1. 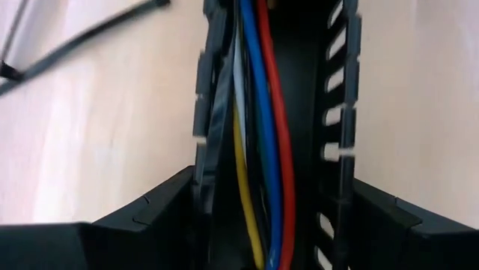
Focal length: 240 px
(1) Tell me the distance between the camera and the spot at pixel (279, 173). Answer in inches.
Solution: 3.8 inches
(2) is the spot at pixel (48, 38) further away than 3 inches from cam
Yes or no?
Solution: yes
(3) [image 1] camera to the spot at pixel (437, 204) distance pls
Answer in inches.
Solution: 4.5 inches
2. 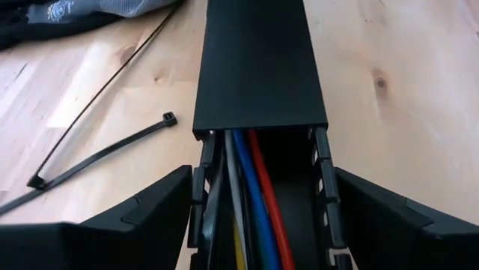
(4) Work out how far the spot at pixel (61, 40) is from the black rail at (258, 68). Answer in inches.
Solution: 8.5 inches
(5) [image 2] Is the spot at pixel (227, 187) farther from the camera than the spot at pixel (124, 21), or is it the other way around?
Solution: the spot at pixel (124, 21)
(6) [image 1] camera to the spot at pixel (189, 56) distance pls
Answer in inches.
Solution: 4.8 inches
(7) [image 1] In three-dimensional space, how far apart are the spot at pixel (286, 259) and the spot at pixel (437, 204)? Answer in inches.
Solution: 3.1 inches
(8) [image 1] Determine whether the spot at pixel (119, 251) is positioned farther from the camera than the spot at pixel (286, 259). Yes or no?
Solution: no
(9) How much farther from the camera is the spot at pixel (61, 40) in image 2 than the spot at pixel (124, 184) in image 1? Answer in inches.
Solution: 3.9 inches
